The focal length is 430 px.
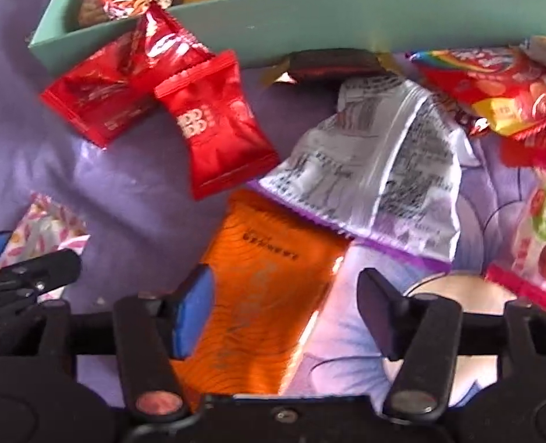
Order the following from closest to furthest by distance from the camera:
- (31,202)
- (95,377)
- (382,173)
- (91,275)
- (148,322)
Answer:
(148,322) < (382,173) < (95,377) < (91,275) < (31,202)

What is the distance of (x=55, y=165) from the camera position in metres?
0.257

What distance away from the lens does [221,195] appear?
22.4 centimetres

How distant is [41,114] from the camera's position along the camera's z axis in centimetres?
27.7

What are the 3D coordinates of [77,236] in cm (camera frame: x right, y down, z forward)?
(-10.9, 1.0, 22.4)

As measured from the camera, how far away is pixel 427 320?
0.083 m

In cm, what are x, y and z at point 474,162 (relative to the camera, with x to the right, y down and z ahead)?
(10.1, -2.8, 20.0)

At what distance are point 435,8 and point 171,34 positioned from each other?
0.145m

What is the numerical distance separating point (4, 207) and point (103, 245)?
0.097 metres

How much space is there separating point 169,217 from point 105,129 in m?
0.076

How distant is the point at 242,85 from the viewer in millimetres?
248

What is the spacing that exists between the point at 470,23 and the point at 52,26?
0.886 feet

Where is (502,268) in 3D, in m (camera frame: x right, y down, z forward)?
(0.104, 0.024, 0.177)

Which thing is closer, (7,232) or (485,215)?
(485,215)

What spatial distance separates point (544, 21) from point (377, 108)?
0.126 metres

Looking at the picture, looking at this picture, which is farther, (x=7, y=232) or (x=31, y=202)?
(x=31, y=202)

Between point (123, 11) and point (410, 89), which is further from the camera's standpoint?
point (123, 11)

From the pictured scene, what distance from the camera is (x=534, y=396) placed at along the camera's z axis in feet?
0.174

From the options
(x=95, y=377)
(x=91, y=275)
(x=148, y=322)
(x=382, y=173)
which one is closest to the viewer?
(x=148, y=322)

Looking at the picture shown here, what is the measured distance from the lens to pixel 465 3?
0.195m

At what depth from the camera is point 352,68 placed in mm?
219

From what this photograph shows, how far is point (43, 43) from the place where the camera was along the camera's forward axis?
8.93 inches

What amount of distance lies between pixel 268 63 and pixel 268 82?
0.015 m
